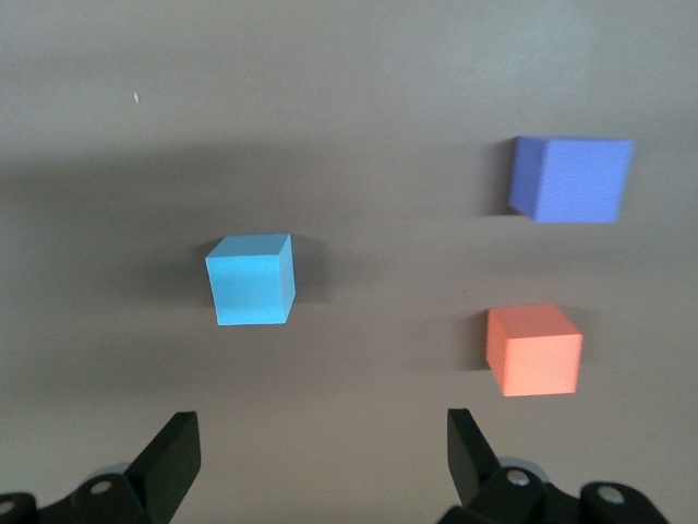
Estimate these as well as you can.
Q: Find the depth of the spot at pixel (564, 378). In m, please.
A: ~0.369 m
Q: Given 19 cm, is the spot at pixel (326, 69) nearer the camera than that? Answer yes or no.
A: no
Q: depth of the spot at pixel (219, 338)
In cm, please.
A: ~43.6 cm
